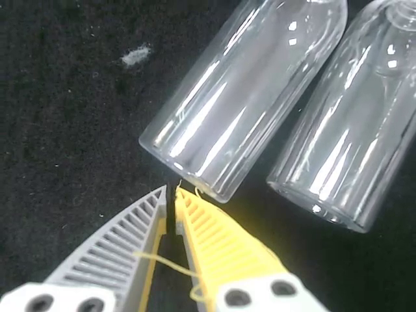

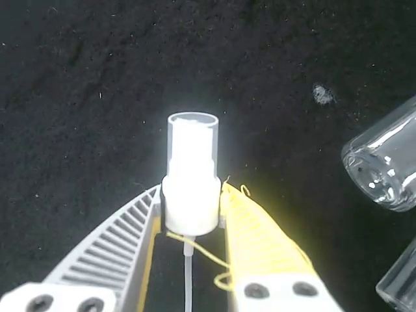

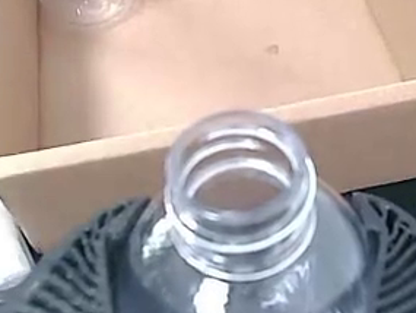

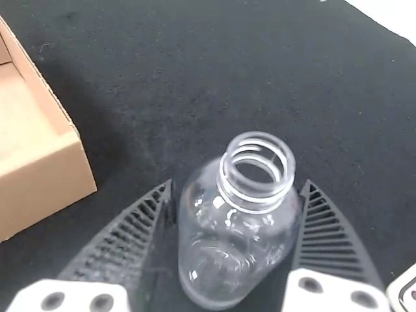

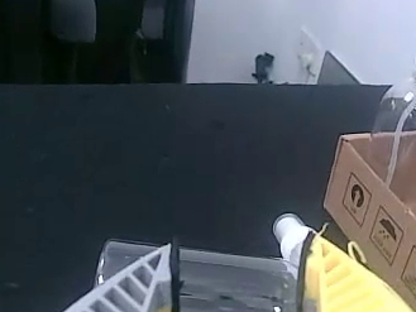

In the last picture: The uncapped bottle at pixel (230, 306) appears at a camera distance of 28.4 cm.
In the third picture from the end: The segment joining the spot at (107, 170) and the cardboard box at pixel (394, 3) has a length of 12.6 cm.
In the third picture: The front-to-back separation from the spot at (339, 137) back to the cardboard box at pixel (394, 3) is 4.2 cm.
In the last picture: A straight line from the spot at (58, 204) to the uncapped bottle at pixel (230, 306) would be 11.9 cm long.
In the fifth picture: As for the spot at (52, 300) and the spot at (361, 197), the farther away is the spot at (361, 197).
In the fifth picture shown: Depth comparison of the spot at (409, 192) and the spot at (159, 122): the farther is the spot at (159, 122).
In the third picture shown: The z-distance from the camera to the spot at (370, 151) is 21.0 cm.
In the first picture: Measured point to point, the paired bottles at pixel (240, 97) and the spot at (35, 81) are 9.5 cm apart.
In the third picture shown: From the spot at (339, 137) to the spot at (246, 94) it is 6.4 cm.
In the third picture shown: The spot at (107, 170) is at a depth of 19.4 cm.
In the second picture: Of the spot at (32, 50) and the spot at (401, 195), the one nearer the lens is the spot at (401, 195).
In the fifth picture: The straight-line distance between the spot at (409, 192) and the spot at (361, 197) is 3.6 cm.
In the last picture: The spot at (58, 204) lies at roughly 33.6 cm from the camera.
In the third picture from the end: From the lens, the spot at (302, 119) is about 18.9 cm away.
